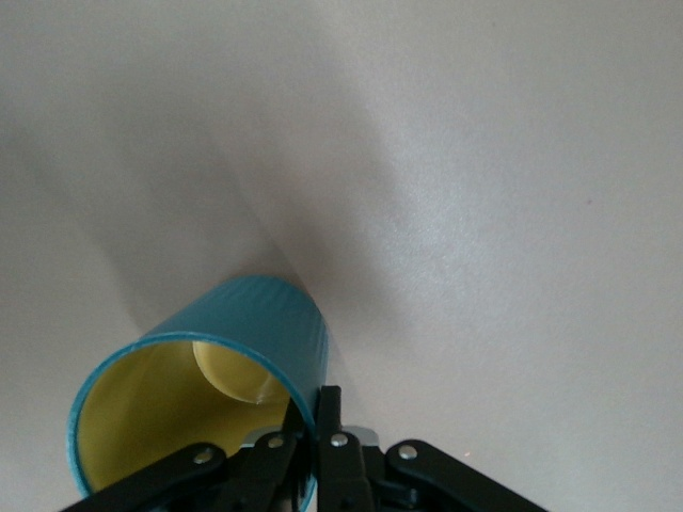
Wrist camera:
Q: Tell me the distance between the point at (323, 254) and the point at (94, 303). I need it in m.
A: 0.123 meters
Q: distance from camera to the point at (355, 298)? I need it in m.
A: 0.211 meters
Q: Tell me how far it is between the point at (404, 32) and the point at (355, 298). I need it in m.
A: 0.127 meters
Q: What's the camera's distance to the point at (441, 398)? I need it in m.
A: 0.222 meters
